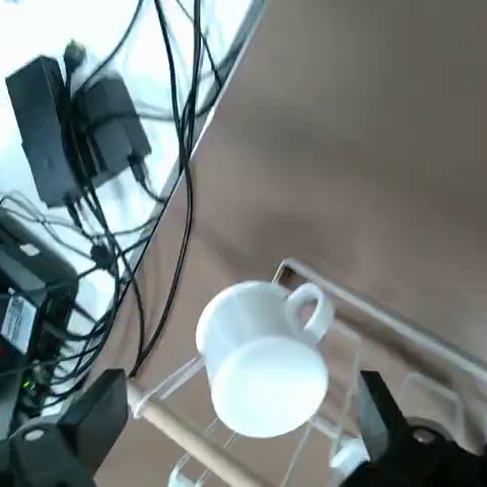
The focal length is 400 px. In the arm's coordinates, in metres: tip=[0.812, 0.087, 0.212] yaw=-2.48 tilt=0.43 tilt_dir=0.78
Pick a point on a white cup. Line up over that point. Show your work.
White cup: pixel (262, 357)
Where the gripper would land: (328, 299)
Gap right in the picture ≈ -0.016 m
Gap up in the picture ≈ -0.017 m
Picture right, in the arm's axes = (cos(yaw), sin(yaw)) = (cos(-2.48), sin(-2.48)) = (-0.789, -0.614)
Picture up, in the arm's axes = (-sin(yaw), cos(yaw)) = (0.614, -0.789)
Move = gap right × picture right + gap up × picture up = -0.016 × (-0.789, -0.614) + (-0.017) × (0.614, -0.789) = (0.002, 0.023) m
Target = tip + move = (0.812, 0.087) + (0.002, 0.023) = (0.814, 0.110) m
Length of the move = √(0.002² + 0.023²) = 0.023 m
Lined up before the move (within 0.02 m)? 0.023 ≥ 0.02, so no
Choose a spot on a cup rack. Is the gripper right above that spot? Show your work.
Cup rack: pixel (396, 346)
Where the gripper would land: (328, 299)
Gap right in the picture ≈ 0.033 m
Gap up in the picture ≈ -0.069 m
Picture right, in the arm's axes = (cos(yaw), sin(yaw)) = (cos(-2.48), sin(-2.48)) = (-0.789, -0.614)
Picture up, in the arm's axes = (-sin(yaw), cos(yaw)) = (0.614, -0.789)
Move = gap right × picture right + gap up × picture up = 0.033 × (-0.789, -0.614) + (-0.069) × (0.614, -0.789) = (-0.068, 0.034) m
Target = tip + move = (0.812, 0.087) + (-0.068, 0.034) = (0.744, 0.121) m
Length of the move = √((-0.068)² + 0.034²) = 0.076 m
Lined up (within 0.02 m)? 0.076 ≥ 0.02, so no
